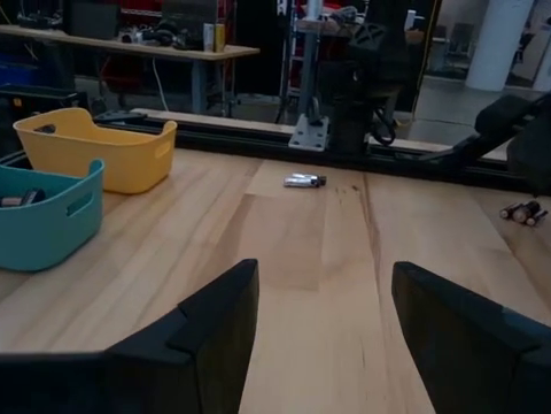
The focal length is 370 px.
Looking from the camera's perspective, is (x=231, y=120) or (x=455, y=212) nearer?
(x=455, y=212)

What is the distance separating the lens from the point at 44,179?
1.136ft

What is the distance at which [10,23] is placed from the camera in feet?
9.167

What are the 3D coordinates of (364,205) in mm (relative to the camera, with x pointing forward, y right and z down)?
(422, 102, -2)

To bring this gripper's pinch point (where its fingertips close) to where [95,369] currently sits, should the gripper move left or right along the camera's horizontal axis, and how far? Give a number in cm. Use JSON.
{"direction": "left", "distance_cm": 3.1}

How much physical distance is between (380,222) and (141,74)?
3.183m

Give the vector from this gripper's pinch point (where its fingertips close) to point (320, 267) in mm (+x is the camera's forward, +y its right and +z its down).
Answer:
(202, 24, 30)

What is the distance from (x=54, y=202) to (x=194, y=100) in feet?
8.357

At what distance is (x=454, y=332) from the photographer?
0.237ft

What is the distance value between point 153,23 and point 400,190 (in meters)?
2.637

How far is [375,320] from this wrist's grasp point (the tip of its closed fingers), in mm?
173

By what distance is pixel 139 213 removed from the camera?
1.221 feet

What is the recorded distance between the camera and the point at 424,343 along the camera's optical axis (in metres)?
0.085

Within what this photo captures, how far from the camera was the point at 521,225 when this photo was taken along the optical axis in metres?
0.402

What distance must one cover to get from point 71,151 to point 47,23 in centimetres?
294.3

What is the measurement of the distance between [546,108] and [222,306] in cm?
39.1

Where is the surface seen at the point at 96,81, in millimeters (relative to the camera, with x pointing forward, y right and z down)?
(3442, -1620, -1143)

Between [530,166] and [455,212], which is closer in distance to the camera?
[530,166]

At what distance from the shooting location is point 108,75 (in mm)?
3291

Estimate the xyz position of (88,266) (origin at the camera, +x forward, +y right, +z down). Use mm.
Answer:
(294, -145, 46)

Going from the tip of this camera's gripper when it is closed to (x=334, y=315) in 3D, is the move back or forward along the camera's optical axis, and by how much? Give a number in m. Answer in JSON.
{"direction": "forward", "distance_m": 0.153}

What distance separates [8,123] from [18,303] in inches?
90.96

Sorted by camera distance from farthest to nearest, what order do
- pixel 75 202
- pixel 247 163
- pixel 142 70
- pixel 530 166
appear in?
pixel 142 70 > pixel 247 163 > pixel 530 166 > pixel 75 202

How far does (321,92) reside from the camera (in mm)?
499

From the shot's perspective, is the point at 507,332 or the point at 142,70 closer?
the point at 507,332

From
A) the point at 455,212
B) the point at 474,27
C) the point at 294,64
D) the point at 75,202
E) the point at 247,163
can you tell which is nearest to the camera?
the point at 75,202

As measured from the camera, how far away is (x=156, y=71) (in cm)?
273.7
